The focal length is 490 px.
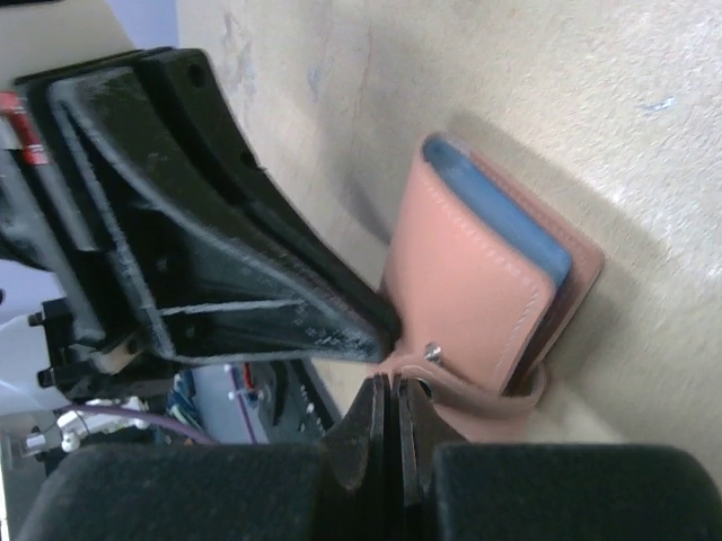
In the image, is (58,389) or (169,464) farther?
(58,389)

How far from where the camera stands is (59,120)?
14.4cm

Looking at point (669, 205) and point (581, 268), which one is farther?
point (581, 268)

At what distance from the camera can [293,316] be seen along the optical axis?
0.177 m

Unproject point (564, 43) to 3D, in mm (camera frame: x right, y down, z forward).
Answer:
(53, -59, 124)

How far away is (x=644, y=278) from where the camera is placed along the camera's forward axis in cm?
11.5

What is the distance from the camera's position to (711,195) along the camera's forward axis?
0.323 ft

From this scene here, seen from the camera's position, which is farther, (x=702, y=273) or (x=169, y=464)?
(x=702, y=273)

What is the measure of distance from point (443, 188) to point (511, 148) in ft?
0.087

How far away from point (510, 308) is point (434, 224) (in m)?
0.036

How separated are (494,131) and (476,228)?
41mm

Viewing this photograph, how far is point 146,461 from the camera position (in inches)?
1.36

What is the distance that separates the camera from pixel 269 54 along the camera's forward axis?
306 millimetres

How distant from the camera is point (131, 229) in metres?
0.163

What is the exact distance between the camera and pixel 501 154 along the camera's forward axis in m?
0.151

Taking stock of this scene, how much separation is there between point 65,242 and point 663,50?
0.176 m

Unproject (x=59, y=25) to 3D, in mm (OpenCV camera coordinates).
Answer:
(-92, -75, 156)
